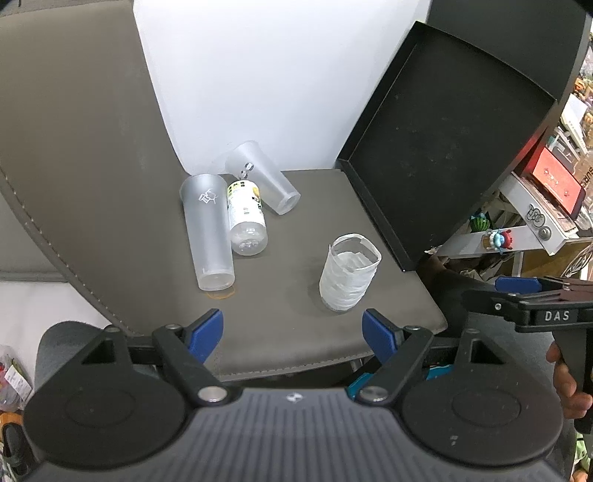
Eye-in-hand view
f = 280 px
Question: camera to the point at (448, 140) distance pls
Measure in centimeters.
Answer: 41.2 centimetres.

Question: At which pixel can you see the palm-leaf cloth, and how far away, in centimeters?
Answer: I can't tell, because I don't see any palm-leaf cloth.

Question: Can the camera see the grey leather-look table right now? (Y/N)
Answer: Y.

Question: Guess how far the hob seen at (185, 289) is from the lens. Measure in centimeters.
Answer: This photo doesn't show any hob.

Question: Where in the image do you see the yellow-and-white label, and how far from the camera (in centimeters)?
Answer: (245, 202), 45.9 centimetres

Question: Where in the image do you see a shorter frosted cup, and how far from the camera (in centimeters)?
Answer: (263, 182), 51.0 centimetres

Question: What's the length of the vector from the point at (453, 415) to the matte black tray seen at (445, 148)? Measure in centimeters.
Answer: 49.5 centimetres

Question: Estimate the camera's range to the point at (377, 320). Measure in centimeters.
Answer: I'd estimate 12.6 centimetres.

